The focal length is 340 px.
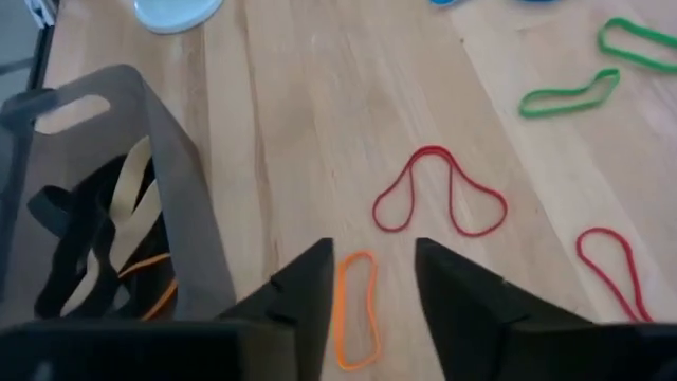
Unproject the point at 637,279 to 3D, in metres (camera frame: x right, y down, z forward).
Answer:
(0.179, 0.052, 0.205)

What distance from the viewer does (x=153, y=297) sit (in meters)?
0.239

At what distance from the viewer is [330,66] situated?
0.309m

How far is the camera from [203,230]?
0.236 metres

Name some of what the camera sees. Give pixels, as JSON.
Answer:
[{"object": "red band", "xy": [432, 149]}, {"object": "orange band", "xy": [355, 310]}]

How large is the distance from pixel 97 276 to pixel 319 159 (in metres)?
0.176

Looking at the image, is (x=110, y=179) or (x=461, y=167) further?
(x=110, y=179)

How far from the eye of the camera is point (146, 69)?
34.7 cm

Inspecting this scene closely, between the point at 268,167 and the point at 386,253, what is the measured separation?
11.7 centimetres

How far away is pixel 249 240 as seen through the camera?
0.839 ft

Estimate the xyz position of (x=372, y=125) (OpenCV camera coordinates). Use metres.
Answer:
(0.026, -0.054, 0.278)

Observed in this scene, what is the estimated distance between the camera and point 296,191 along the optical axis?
266 mm

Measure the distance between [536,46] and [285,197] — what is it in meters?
0.241

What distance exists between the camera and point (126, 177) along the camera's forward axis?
0.832ft

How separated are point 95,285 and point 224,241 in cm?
8.7

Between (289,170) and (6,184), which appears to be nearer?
(289,170)

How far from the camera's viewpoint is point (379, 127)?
27.6 centimetres
